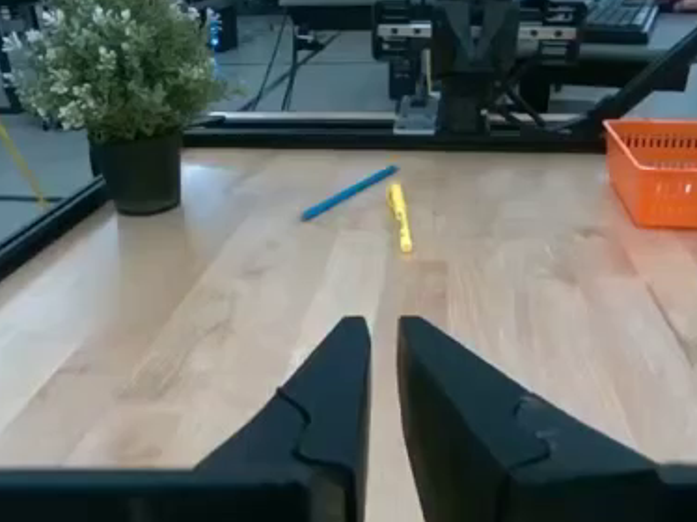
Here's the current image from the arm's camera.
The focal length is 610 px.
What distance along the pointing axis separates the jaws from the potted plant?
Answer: 39.8 cm
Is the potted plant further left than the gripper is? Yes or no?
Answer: yes
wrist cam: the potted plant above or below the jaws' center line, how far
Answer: 1.5 cm up
